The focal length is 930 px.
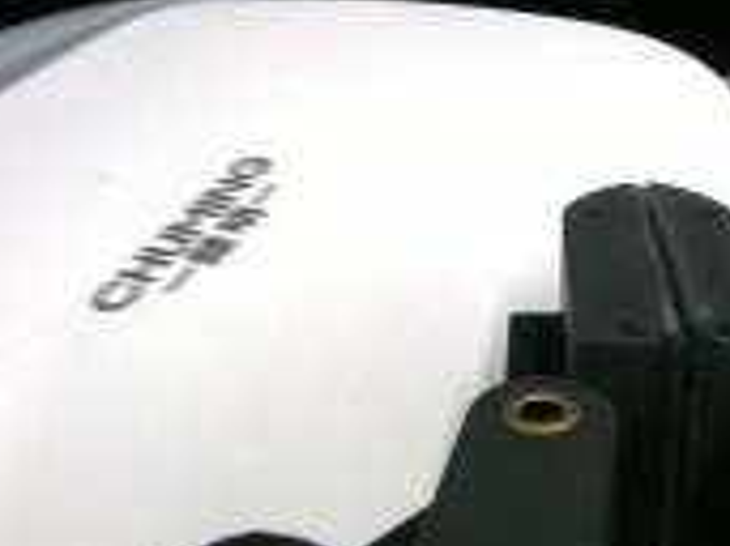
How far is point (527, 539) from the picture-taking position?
5.9 cm

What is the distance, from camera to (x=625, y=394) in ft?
0.25

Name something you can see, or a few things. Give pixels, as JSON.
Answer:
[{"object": "lid", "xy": [143, 330]}]

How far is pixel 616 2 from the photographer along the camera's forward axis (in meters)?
1.22

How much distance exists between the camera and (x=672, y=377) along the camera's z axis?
0.08m

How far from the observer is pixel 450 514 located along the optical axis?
6.2 cm

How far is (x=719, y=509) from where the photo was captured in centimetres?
7.7

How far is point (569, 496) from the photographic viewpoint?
0.06 meters
